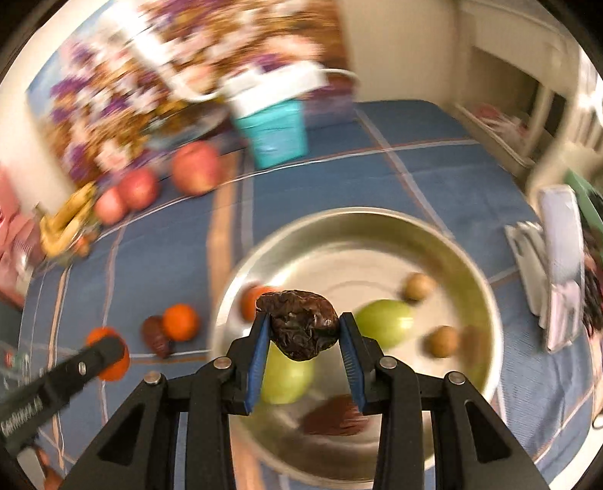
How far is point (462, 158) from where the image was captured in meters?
0.269

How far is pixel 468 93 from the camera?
31.8cm

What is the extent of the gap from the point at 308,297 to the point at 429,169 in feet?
0.852

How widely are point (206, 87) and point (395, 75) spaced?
0.341 metres

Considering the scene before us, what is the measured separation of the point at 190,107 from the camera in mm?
288

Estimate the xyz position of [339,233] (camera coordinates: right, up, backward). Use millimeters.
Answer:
(35, 11, -215)

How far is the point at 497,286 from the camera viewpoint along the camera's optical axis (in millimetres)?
170

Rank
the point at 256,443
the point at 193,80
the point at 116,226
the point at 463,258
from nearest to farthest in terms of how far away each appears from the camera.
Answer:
the point at 256,443 < the point at 463,258 < the point at 193,80 < the point at 116,226

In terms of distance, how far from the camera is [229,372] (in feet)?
0.224

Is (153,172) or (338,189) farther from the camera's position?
(153,172)

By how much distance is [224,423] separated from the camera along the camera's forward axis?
0.158 feet

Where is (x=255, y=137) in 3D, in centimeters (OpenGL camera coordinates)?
(-5.8, 13.5, -26.8)

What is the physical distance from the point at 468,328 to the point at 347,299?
113mm

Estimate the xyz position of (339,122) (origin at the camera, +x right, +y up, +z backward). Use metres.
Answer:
(0.062, 0.202, -0.345)

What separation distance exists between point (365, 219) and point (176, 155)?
0.258 metres

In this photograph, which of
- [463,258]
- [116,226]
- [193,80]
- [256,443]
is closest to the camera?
[256,443]

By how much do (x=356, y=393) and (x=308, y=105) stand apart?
0.367 m

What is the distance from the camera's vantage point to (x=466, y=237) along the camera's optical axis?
204 millimetres

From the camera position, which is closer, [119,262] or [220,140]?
[119,262]

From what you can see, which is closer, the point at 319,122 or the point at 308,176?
the point at 308,176

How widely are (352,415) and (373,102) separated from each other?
19.20 inches

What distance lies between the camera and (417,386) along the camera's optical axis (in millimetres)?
57

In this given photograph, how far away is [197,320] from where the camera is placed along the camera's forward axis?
0.197 meters
